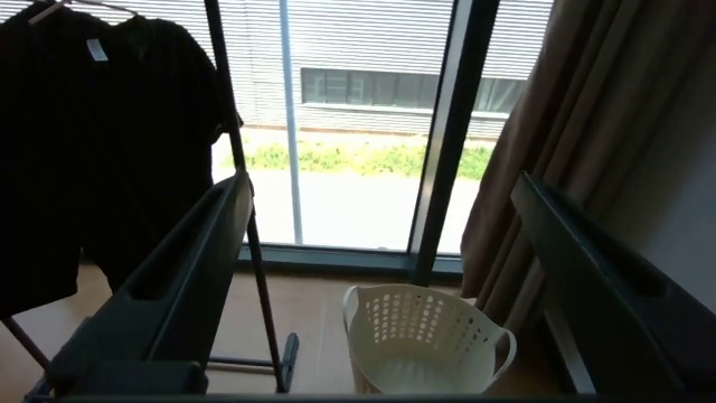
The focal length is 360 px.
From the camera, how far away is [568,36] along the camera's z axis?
0.815 m

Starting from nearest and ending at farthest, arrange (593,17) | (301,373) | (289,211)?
(593,17), (301,373), (289,211)

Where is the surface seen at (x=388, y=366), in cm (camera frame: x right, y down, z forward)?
(9.7, 51.8, 114.6)

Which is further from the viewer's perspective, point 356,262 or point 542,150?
point 356,262

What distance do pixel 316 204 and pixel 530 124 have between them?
95.8 cm

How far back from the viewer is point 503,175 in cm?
105.9

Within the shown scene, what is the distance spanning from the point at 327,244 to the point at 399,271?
1.193 ft

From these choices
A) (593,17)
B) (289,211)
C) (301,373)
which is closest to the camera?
(593,17)

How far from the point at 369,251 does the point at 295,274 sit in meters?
0.360

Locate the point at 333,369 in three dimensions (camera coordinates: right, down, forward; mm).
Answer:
(-81, 552, 1196)

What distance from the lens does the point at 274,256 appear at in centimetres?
153.6

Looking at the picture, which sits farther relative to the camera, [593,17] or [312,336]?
[312,336]

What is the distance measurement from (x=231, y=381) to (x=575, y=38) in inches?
52.96

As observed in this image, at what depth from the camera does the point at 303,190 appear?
1590 millimetres

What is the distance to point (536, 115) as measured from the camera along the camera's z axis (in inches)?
36.83

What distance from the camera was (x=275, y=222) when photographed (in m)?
1.649

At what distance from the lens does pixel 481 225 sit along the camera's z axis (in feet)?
3.984

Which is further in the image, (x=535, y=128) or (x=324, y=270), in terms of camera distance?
(x=324, y=270)

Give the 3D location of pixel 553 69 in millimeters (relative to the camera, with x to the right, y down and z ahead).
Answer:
(470, -324, 862)

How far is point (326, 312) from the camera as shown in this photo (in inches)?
53.50

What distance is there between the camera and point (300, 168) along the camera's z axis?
59.89 inches

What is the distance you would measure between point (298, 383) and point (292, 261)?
49.1 cm

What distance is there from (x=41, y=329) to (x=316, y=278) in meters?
0.994
